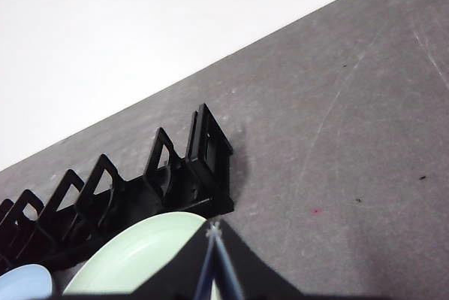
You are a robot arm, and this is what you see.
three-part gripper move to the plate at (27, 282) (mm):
left 232; down 219; forward 226
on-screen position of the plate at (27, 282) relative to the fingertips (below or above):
below
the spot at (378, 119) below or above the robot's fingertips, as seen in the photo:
above
